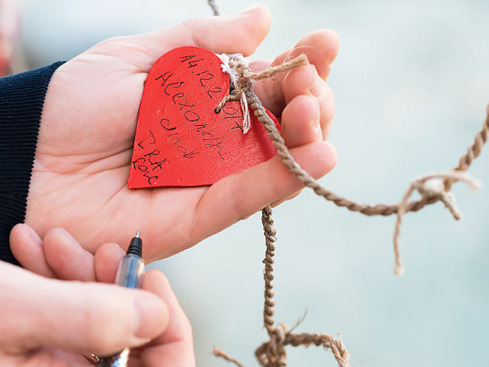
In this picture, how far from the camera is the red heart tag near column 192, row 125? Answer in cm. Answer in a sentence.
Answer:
The red heart tag near column 192, row 125 is at a depth of 30.6 cm.
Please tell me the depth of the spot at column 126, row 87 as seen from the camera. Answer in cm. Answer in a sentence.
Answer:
The estimated depth of the spot at column 126, row 87 from the camera is 31.1 cm.
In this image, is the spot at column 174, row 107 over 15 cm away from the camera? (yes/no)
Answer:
yes
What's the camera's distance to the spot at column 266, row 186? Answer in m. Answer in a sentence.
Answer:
Seen from the camera, the spot at column 266, row 186 lies at a depth of 0.273 m.
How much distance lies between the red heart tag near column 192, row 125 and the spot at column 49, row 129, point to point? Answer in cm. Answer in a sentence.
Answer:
As the crow flies, the red heart tag near column 192, row 125 to the spot at column 49, row 129 is 7.4 cm.
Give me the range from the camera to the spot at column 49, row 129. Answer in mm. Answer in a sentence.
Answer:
Along the camera's viewing axis, the spot at column 49, row 129 is 310 mm out.
